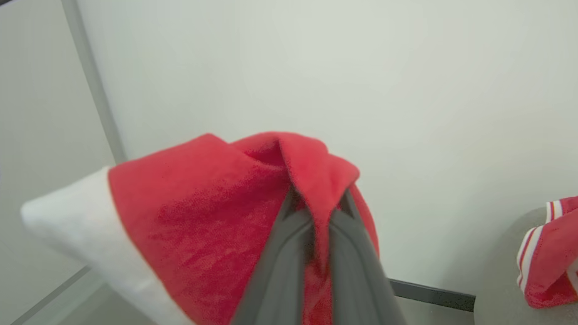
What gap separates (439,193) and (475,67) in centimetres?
20.8

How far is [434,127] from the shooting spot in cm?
47.6

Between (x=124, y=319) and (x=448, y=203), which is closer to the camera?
(x=448, y=203)

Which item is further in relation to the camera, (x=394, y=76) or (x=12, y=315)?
(x=12, y=315)

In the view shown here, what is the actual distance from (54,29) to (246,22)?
1.302 feet

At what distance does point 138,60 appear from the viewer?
0.652 m

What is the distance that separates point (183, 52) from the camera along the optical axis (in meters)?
0.604

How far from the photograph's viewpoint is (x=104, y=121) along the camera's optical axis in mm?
722

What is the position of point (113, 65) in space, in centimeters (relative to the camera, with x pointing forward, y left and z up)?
(68.3, 38.3, 21.3)

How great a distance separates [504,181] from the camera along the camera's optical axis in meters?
0.465

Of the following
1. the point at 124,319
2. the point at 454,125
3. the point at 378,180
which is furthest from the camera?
the point at 124,319

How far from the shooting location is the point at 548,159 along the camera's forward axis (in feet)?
1.405

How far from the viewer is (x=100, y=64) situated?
2.269 ft

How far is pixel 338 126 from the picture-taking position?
1.774 feet

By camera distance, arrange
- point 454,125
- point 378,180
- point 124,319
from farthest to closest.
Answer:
point 124,319 > point 378,180 > point 454,125

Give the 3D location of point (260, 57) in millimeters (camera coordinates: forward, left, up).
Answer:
(546, 50, 185)

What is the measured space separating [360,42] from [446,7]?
0.125 meters

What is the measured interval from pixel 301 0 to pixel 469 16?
0.803ft

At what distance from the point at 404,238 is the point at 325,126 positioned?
0.851ft

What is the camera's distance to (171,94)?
657mm

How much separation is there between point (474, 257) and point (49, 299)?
849 millimetres

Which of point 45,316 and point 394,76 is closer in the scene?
point 394,76

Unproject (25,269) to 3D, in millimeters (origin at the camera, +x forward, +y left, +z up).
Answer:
(603, 513, -209)
